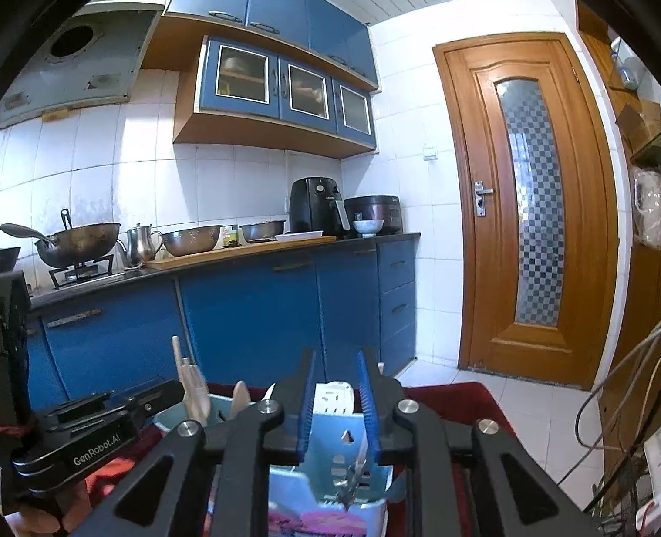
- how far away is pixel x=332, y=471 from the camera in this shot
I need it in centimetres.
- 18.7 cm.
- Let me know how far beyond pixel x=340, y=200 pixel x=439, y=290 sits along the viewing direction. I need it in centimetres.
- 22.6 cm.
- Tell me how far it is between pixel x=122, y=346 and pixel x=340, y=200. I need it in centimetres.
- 102.7 cm.
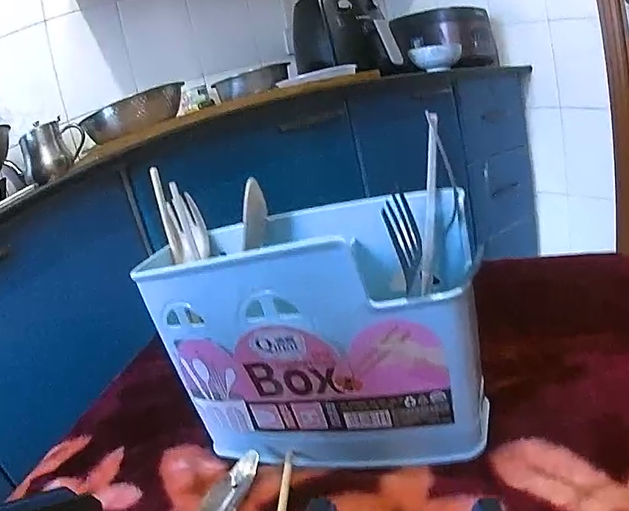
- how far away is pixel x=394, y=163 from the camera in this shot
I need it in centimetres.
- 107.2 cm.
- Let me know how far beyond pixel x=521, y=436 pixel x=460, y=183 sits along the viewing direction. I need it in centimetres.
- 98.8 cm.
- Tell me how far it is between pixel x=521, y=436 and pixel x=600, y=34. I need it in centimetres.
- 139.9 cm.
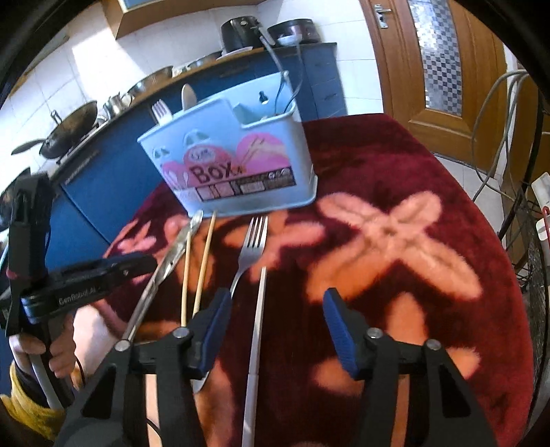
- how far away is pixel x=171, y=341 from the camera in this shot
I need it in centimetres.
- 6.7 cm.
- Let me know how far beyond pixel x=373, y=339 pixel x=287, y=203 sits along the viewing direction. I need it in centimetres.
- 16.8 cm.
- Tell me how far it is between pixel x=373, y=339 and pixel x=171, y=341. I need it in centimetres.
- 7.8 cm.
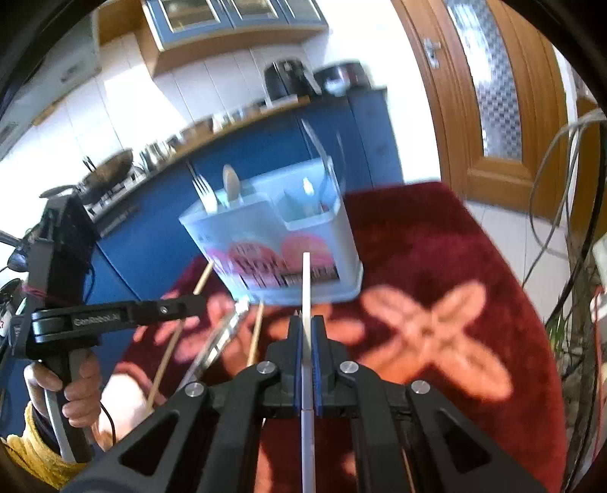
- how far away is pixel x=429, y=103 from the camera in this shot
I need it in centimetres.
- 96.7 cm.
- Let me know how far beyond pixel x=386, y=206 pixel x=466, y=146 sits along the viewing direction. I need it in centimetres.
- 59.0 cm.
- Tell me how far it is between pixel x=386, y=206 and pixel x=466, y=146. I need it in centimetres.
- 114.7 cm.
